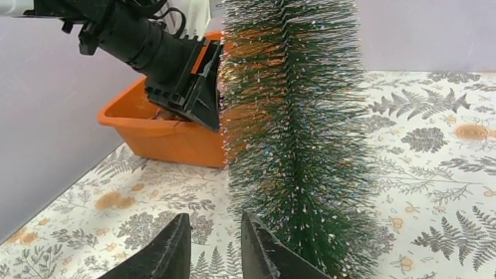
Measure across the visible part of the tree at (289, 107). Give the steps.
Real size ≈ 10.2 cm
Edge pixels: (223, 113), (362, 102)
Size in pixels = √((362 − 223)² + (113 − 102)²) = 139 px
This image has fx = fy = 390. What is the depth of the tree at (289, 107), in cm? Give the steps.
Distance from the camera = focal length × real size ÷ size in pixels = 390 × 10.2 ÷ 139 = 28.6 cm
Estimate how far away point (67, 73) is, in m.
0.781
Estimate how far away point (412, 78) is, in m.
0.693
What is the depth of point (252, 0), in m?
0.272
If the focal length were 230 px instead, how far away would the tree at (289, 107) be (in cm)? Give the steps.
Distance from the camera = focal length × real size ÷ size in pixels = 230 × 10.2 ÷ 139 = 16.9 cm
